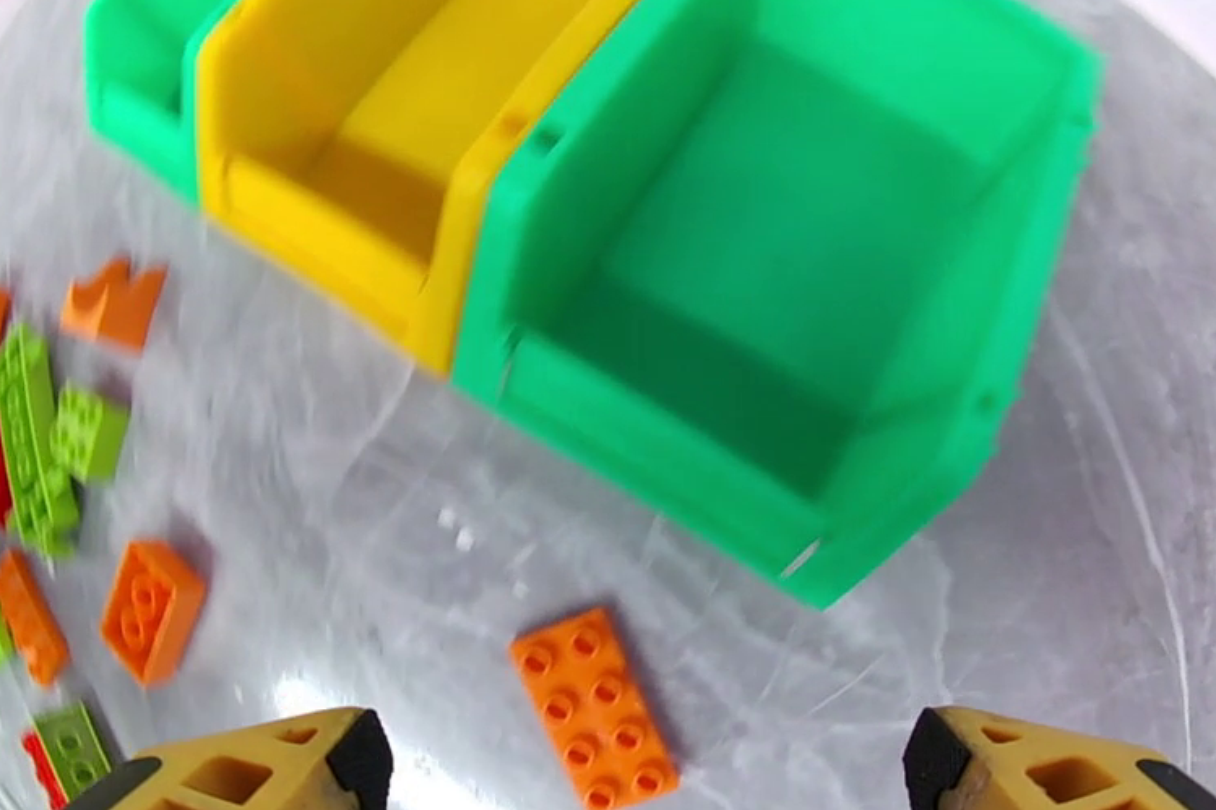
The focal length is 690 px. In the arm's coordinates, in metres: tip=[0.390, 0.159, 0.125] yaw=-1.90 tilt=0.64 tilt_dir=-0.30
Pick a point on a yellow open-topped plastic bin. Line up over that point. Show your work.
Yellow open-topped plastic bin: at (325, 250)
Where the gripper would land: (658, 634)
Offset right in the image ≈ -0.096 m
Offset up in the image ≈ 0.112 m
Image right, in the arm's axes = (cos(yaw), sin(yaw)) = (cos(-1.90), sin(-1.90)) = (-0.323, -0.946)
Image up, in the arm's axes = (-sin(yaw), cos(yaw)) = (0.946, -0.323)
Move = offset right × image right + offset up × image up = -0.096 × (-0.323, -0.946) + 0.112 × (0.946, -0.323) = (0.137, 0.055) m
Target = tip + move = (0.390, 0.159) + (0.137, 0.055) = (0.527, 0.214) m
Distance to move = √(0.137² + 0.055²) = 0.148 m
Lined up already (within 0.02 m)? 0.148 ≥ 0.02, so no
